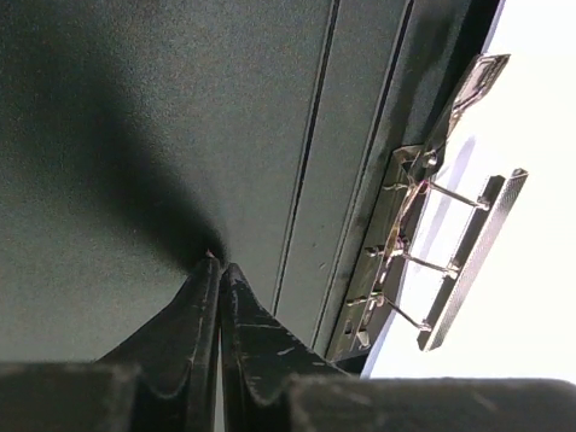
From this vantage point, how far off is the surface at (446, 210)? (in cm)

Around 16.0 cm.

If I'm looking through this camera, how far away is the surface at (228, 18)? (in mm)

Around 105 mm.

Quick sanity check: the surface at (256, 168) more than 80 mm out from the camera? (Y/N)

Y.

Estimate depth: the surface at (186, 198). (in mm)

Around 129 mm.

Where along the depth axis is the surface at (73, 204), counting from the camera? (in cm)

Around 11.6 cm.

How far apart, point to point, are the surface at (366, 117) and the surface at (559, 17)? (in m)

Around 0.057 m.

